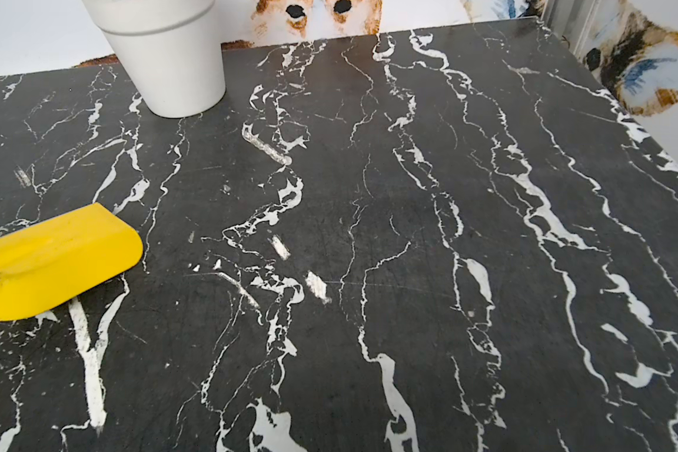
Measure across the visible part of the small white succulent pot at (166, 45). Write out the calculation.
Physical size ≈ 7.7 cm
Edges: (110, 44), (221, 27)
Size in the image = sqrt((221 - 110)^2 + (44 - 27)^2) = 112 px
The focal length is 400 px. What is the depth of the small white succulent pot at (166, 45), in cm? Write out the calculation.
Depth = focal length * physical size / size in the image = 400 * 7.7 / 112 = 27.5 cm
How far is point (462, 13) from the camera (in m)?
0.404
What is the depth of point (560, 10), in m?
0.387
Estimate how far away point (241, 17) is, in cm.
38.9
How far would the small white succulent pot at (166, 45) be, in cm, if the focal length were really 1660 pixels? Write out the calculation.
Depth = focal length * physical size / size in the image = 1660 * 7.7 / 112 = 114.1 cm
